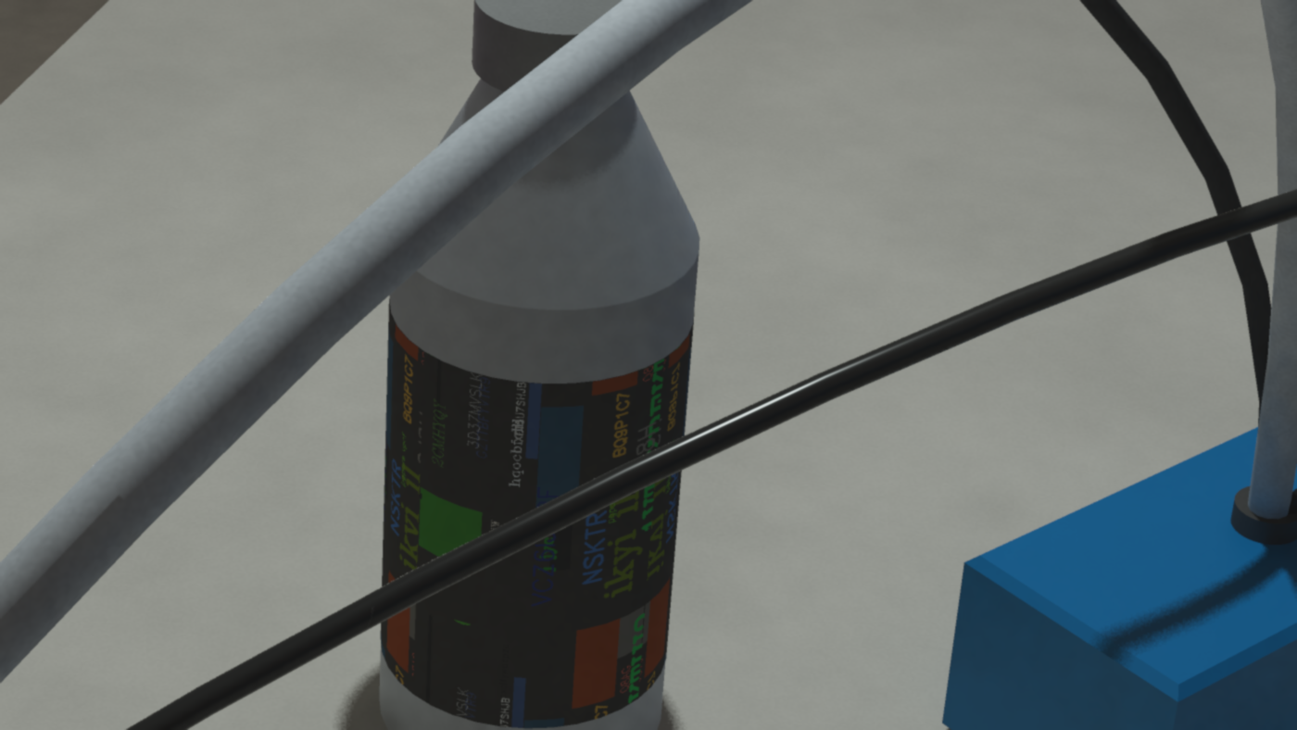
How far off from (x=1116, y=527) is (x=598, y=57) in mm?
315

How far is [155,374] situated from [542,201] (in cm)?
20.7

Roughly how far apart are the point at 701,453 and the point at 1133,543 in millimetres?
226

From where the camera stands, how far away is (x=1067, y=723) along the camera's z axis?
2.019 feet

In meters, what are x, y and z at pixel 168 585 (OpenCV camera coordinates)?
(-0.101, 0.046, 0.673)

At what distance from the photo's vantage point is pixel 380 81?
0.888 metres

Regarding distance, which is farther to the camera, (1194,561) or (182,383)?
(1194,561)

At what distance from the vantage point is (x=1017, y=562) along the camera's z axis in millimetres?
623

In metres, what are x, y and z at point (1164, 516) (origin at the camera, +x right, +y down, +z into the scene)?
(0.104, 0.030, 0.640)

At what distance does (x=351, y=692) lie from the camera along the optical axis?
0.645 m

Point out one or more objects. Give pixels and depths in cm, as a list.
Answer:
- bottle (536, 414): 57.7 cm

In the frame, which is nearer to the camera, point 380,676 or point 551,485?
point 551,485

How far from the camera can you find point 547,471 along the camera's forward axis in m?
0.584

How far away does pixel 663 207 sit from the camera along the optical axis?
578 mm

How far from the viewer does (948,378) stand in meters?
0.768

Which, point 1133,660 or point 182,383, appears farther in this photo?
point 1133,660

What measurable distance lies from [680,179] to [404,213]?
520 mm

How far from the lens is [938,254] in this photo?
32.34 inches
